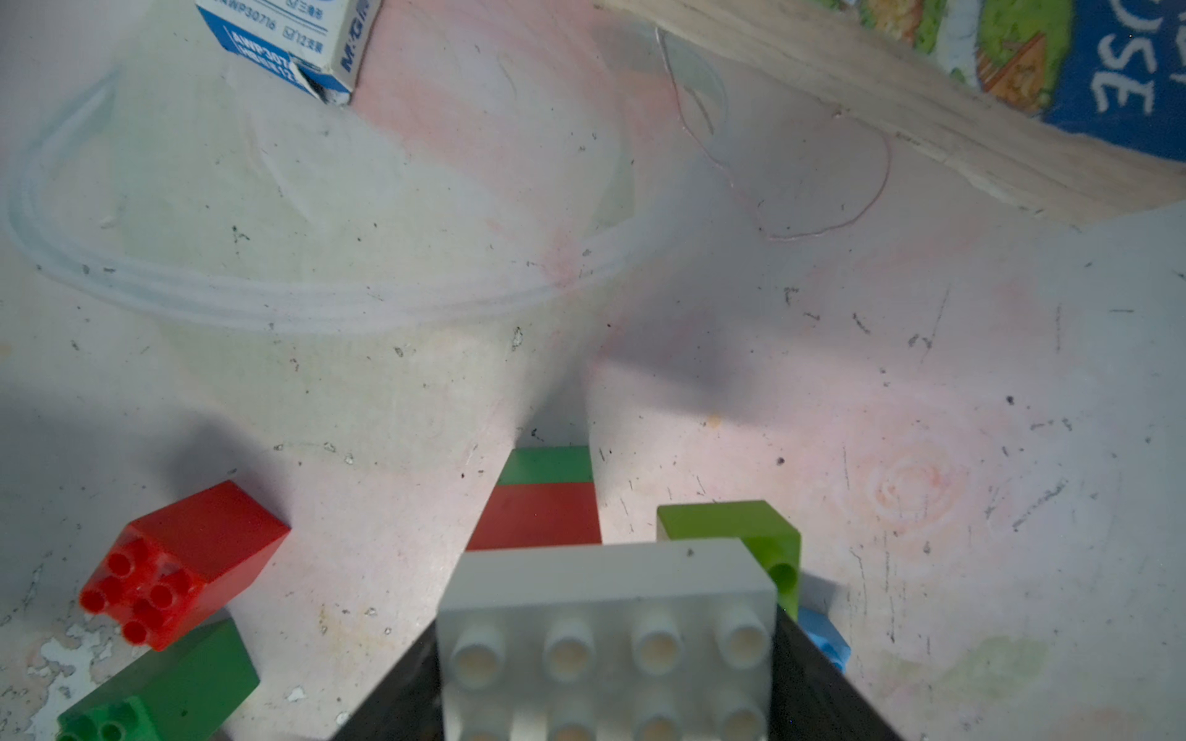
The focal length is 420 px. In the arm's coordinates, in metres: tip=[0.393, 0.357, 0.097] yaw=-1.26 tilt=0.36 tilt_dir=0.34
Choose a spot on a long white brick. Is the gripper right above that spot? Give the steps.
Long white brick: pixel (610, 596)
Going straight down, the gripper lands at: (601, 621)
Error right in the picture ≈ 0.001 m
Error up in the picture ≈ 0.020 m
Picture right, in the arm's axes = (cos(yaw), sin(yaw)) = (cos(-1.26), sin(-1.26)) = (0.306, -0.952)
Picture up, in the arm's axes = (-sin(yaw), cos(yaw)) = (0.952, 0.306)
Move = error right × picture right + error up × picture up = 0.001 × (0.306, -0.952) + 0.020 × (0.952, 0.306) = (0.019, 0.005) m
Target = tip + move = (0.393, 0.357) + (0.019, 0.005) = (0.412, 0.362) m
Distance to move = √(0.019² + 0.005²) = 0.01965 m
Lined up (within 0.02 m)? 0.01965 < 0.02, so yes
